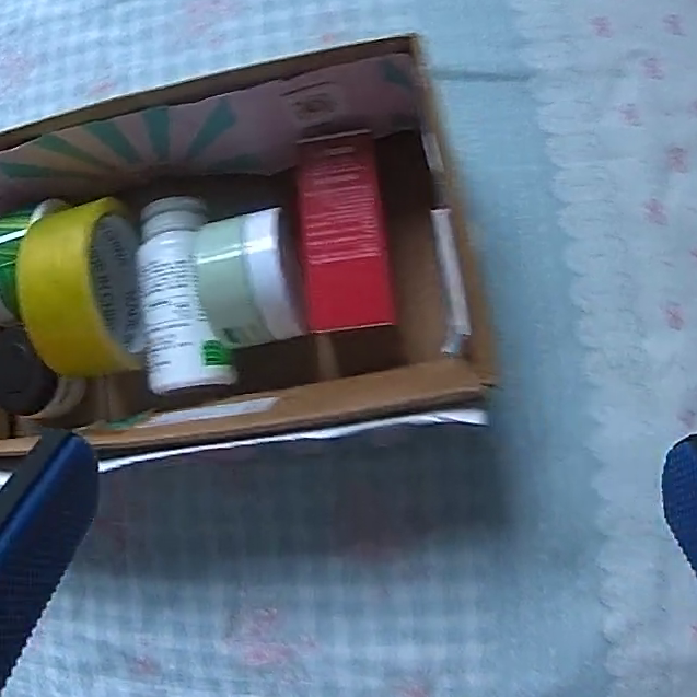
Suppose a robot labels objects in order along a horizontal pass, and the white pill bottle at pixel (188, 359) gets a later label than the tape. Did it start at the left or right?

left

Seen from the reverse side of a transparent slide of this photo, which side of the white pill bottle at pixel (188, 359) is the tape on: left or right?

right

